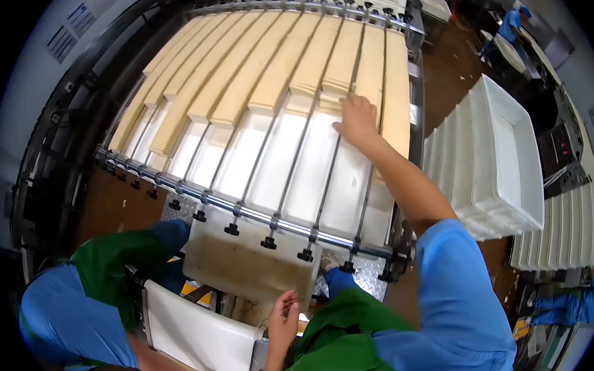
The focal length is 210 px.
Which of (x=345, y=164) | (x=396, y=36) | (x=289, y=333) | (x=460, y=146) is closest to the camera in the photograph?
(x=289, y=333)

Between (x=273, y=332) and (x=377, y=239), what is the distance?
1.020ft

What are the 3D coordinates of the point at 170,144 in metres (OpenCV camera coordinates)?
(-0.381, -0.125, 0.534)

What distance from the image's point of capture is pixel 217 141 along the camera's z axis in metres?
0.564

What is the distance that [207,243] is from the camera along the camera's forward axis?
103.1 centimetres

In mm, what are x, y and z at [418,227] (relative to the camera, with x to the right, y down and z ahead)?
(204, 70, 303)

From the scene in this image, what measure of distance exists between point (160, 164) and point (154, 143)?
0.073 meters

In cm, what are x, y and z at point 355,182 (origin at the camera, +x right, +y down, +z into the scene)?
(14.4, -0.8, 50.0)

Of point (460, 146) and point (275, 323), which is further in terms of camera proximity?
point (460, 146)

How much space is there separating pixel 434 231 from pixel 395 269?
215 mm

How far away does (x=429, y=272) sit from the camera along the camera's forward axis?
21.9cm

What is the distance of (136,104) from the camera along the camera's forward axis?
60.7cm

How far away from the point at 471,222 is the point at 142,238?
138.1cm

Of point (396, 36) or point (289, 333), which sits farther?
point (396, 36)

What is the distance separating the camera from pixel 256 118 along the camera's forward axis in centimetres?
56.1

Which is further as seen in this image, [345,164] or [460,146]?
[460,146]

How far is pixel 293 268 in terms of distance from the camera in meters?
1.027

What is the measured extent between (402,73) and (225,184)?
61.8 centimetres

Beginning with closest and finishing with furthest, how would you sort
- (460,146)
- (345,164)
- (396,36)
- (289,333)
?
(289,333), (345,164), (396,36), (460,146)

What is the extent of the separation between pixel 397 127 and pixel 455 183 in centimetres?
47.3

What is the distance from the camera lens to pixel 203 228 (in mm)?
1074

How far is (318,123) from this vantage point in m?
0.539

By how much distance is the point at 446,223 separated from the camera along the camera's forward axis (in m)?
0.249
